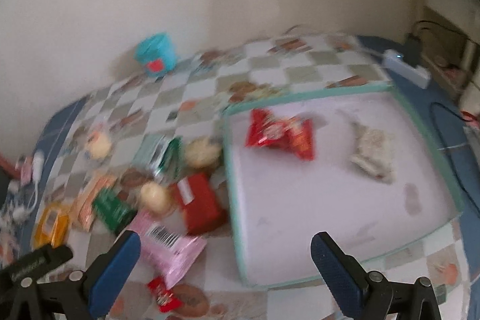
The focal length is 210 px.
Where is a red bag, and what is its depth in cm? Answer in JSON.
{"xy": [291, 134], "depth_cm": 22.2}
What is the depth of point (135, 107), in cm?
41.2
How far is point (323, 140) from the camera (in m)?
0.251
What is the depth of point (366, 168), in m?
0.201
